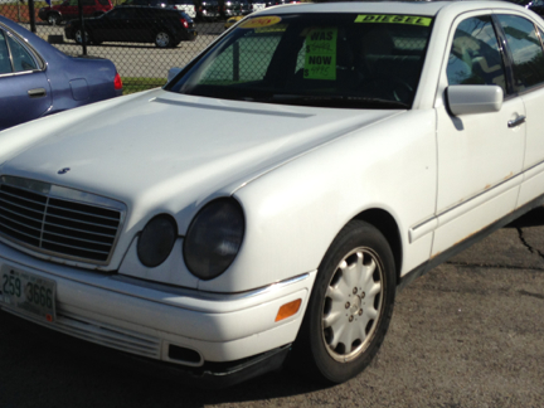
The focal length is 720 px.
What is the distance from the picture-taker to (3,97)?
18.4 ft

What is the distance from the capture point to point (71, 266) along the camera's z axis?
273 cm

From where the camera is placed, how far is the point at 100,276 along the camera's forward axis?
8.64 feet

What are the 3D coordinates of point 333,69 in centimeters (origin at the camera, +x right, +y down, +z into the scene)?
(32, -71, 384)

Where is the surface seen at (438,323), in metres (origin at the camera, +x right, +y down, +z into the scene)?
(0.85, 0.61, 3.74)

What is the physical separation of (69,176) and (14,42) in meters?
3.47

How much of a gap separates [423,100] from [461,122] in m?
0.26

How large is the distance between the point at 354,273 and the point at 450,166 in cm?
87

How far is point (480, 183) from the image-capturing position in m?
3.79

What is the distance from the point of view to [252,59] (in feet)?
14.6

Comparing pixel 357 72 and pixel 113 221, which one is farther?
pixel 357 72

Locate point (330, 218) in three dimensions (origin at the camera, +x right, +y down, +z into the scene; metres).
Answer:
(0.22, 0.05, 2.75)

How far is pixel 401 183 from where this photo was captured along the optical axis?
10.4 ft

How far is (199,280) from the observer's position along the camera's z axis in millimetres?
2485

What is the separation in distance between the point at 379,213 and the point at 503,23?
1919 millimetres

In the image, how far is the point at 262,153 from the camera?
2.96 metres

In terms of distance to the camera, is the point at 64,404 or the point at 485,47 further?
the point at 485,47

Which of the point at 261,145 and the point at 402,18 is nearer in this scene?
the point at 261,145

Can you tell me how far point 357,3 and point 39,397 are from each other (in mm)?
2783

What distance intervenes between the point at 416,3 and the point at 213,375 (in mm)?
2625

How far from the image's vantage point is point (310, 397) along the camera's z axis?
3010 millimetres
